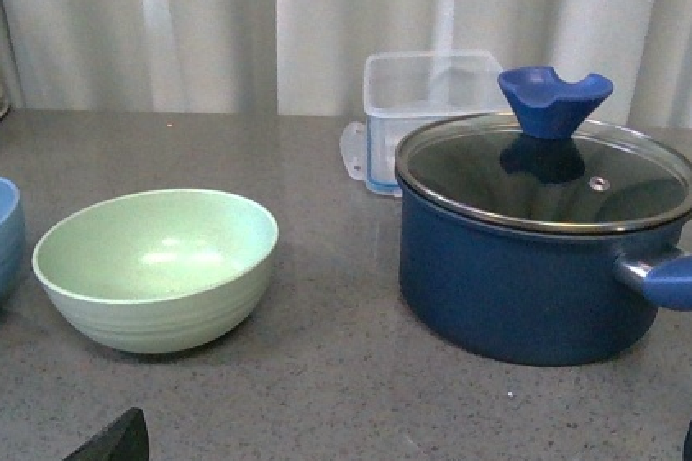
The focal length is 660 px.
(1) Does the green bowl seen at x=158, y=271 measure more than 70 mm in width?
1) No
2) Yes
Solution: 2
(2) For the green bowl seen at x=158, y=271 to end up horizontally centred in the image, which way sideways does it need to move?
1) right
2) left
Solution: 1
